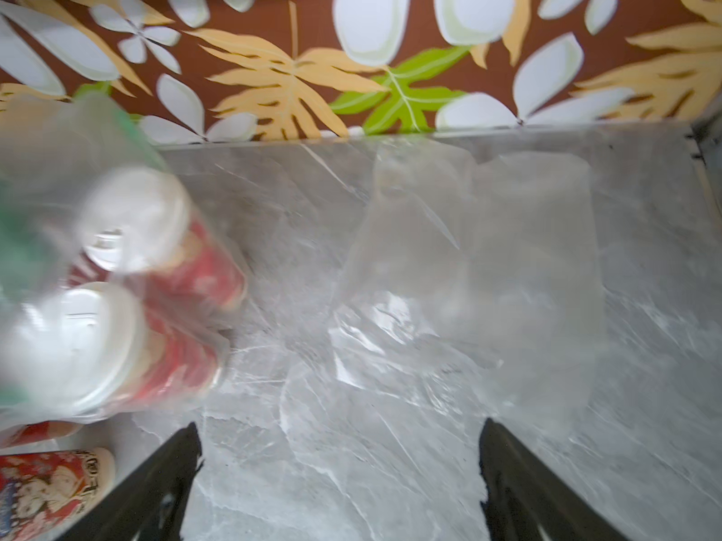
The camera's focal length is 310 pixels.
How big is the sideways gap from the hand to the bagged cups seen at (124,291), and which way?
(a) right by 16.2 centimeters
(b) left by 16.2 centimeters
b
What's the approach distance from the fingertips to the bagged cups seen at (124,291)?
(a) 14.1 centimeters
(b) 26.5 centimeters
a
